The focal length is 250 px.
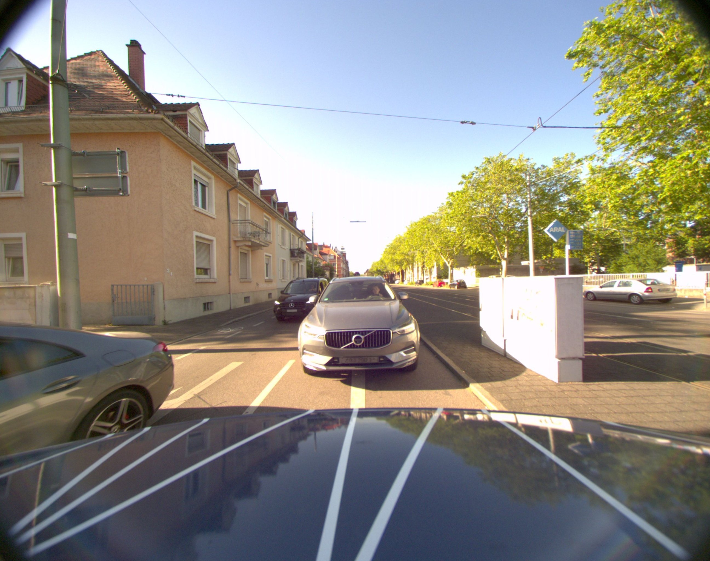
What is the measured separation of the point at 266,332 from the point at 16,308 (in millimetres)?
5694

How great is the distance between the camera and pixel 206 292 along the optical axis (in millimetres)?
11866

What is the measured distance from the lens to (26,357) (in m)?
1.80

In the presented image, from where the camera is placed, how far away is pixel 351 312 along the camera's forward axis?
4.39 metres

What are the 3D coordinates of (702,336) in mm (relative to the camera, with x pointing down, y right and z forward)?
(1289, 8447, 6081)

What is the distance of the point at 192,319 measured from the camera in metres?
10.8

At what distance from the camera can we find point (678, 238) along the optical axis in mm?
36843

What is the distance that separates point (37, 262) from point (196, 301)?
17.3 ft

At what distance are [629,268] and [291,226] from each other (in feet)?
105

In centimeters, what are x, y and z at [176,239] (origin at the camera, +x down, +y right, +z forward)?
(-176, -723, 1002)

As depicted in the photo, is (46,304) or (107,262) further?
(107,262)

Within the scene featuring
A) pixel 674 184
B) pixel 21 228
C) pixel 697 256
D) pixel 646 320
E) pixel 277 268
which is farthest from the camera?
pixel 697 256

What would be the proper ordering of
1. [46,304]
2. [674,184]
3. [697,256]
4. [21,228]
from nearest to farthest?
[46,304] < [21,228] < [674,184] < [697,256]

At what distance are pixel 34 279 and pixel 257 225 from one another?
1075 centimetres

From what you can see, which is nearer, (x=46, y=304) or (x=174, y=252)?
(x=46, y=304)

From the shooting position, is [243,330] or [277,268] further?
[277,268]

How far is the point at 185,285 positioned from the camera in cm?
1051

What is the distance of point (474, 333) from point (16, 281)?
1657 cm

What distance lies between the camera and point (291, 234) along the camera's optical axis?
2688 cm

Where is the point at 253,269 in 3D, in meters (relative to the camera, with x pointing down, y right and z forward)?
(-0.95, -7.12, 17.30)

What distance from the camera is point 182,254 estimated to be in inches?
407

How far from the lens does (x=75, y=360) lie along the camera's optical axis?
206 centimetres

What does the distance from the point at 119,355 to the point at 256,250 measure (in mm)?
15207
